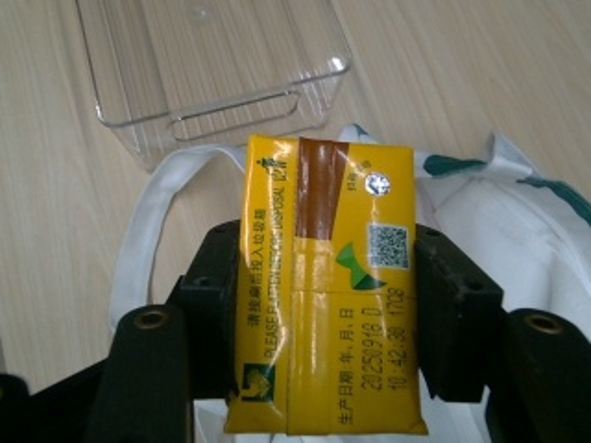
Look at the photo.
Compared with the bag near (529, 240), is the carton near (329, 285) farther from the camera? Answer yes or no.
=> No.
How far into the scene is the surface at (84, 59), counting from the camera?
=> 31.3 centimetres.
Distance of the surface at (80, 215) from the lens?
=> 28.6 centimetres.
